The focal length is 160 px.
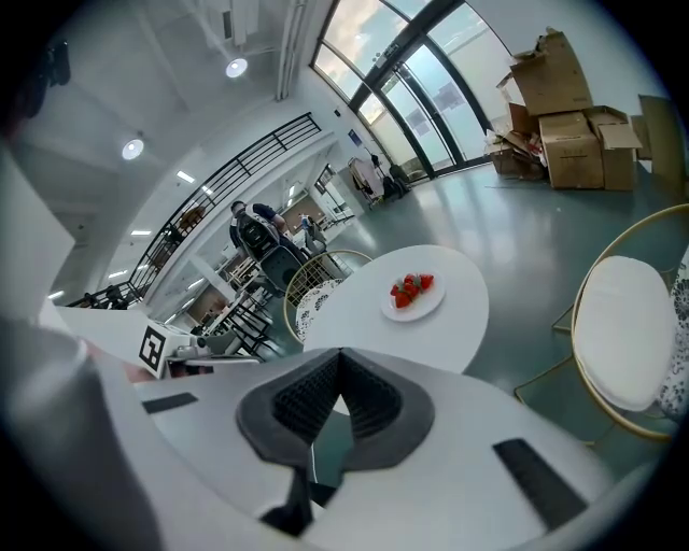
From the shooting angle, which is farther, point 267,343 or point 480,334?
point 267,343

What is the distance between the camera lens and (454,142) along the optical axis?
2191 millimetres

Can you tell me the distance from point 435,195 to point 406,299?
299.9cm

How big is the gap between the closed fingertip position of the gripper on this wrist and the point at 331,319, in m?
0.394

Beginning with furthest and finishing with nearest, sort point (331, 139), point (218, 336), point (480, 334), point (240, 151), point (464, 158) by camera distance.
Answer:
point (331, 139) > point (240, 151) > point (464, 158) > point (218, 336) > point (480, 334)

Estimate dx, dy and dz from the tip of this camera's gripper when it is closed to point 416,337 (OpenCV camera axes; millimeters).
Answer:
(138, 65, 163)

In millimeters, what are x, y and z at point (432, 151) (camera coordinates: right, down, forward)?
(1872, -2573, 2724)

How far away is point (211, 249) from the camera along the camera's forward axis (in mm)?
3945

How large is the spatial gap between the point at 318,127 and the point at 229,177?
295.7 centimetres

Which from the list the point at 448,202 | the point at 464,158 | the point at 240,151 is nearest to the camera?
the point at 448,202

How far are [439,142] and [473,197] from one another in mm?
1786

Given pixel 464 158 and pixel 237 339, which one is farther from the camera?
pixel 464 158

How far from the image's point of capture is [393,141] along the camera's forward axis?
3.232 m

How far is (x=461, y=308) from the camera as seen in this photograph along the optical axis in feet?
0.815

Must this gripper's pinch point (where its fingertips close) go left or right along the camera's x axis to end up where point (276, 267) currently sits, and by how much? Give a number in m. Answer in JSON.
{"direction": "left", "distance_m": 0.577}

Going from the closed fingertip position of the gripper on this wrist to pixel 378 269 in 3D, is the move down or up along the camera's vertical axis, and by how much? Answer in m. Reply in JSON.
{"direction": "up", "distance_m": 0.063}

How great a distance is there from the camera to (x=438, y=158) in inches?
108.42

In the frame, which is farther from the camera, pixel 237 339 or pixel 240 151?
pixel 240 151

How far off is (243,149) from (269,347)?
4.887 metres

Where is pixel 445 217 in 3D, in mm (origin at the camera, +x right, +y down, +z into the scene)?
(1286, -694, 1816)

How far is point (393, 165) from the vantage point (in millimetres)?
3556

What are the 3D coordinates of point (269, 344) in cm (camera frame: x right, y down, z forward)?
(-112.5, 110.1, 222.9)

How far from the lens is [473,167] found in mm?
2261

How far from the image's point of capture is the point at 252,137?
130.87 inches

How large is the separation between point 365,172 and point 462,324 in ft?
14.640

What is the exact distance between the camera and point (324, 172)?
225.58 inches

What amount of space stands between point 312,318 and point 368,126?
4.732 m
